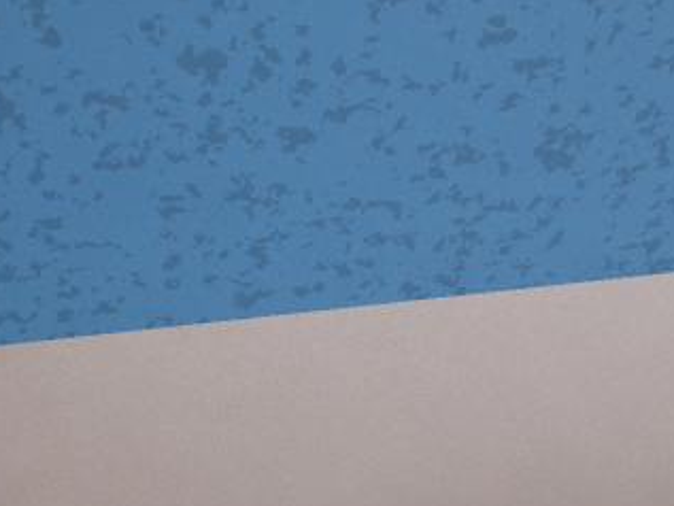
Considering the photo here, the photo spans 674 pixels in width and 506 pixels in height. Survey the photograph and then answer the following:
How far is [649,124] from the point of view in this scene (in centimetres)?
34.7

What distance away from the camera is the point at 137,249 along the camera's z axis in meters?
0.336

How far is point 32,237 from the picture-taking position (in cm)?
32.0

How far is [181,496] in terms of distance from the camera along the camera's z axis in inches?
70.99

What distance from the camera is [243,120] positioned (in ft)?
0.991

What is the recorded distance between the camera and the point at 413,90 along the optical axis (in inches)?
12.18

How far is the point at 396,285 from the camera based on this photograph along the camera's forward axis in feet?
1.267

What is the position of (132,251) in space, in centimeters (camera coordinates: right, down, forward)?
(-7.7, 0.0, 33.7)

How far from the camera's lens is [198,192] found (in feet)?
1.056

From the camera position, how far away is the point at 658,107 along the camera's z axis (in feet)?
1.120

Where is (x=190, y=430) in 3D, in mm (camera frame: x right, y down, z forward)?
(-266, 321, 1633)
